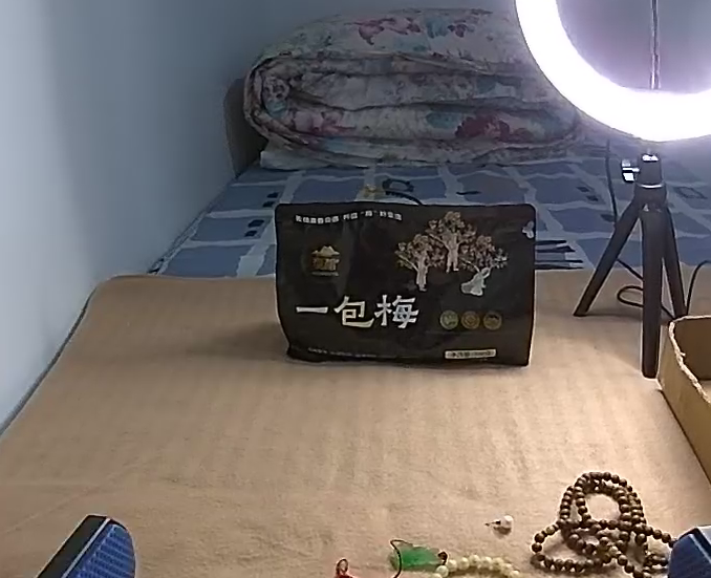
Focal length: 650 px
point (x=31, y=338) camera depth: 24in.
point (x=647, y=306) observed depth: 23in.
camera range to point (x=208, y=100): 46in.
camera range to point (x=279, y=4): 65in.
